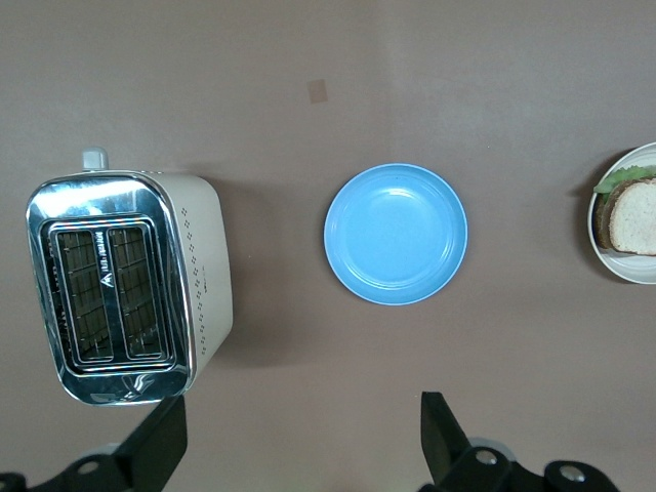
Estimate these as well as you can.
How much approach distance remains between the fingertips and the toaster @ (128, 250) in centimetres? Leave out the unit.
25.3

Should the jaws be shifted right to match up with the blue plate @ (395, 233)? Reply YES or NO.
YES

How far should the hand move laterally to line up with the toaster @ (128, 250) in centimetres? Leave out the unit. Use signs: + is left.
20.2

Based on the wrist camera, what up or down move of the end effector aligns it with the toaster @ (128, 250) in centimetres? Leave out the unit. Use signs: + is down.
-4.0

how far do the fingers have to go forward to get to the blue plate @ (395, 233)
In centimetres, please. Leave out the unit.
40.8

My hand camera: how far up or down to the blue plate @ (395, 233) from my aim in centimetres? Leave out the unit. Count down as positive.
-5.1

